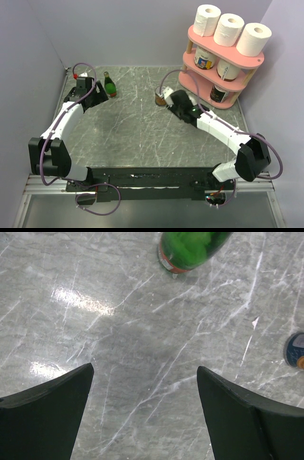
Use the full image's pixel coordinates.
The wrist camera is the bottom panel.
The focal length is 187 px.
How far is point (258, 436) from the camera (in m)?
0.063
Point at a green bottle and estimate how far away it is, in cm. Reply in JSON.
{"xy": [190, 248], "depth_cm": 21.1}
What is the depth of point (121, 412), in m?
0.303
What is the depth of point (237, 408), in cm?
7.8
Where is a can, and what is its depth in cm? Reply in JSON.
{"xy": [295, 350], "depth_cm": 34.3}
